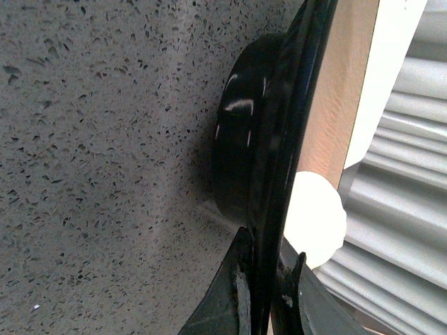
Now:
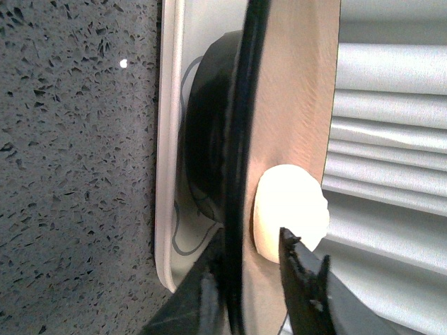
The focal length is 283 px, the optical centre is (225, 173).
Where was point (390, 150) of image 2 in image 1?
[442, 144]
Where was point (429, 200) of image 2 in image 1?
out of view
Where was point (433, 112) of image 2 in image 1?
out of view
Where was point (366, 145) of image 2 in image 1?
[423, 138]
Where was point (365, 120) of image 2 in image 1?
[426, 119]
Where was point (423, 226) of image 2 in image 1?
out of view
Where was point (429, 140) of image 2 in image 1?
out of view
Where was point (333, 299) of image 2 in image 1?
on the gripper
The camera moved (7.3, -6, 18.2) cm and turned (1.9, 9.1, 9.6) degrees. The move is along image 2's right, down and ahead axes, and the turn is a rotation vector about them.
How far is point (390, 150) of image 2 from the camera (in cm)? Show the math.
Same point in image 1: (442, 144)
Lens distortion: small
With the camera's turn undone = (442, 144) rotated by (-1.9, -9.1, -9.6) degrees = (371, 127)
Shift in y = 127 - 150 = -23 px
Pixels from centre = 127 - 173 = -46 px
Depth = (focal length · move down - pixels from centre · move ahead) / shift = (283 · (-6) - (-46) · 18.2) / (-23) = (-1698 - (-837.2)) / (-23) = -860.8 / (-23) = 37.4 cm
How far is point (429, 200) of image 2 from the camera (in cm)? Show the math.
Same point in image 1: out of view, so can't triangulate
Depth ≈ 35.8 cm
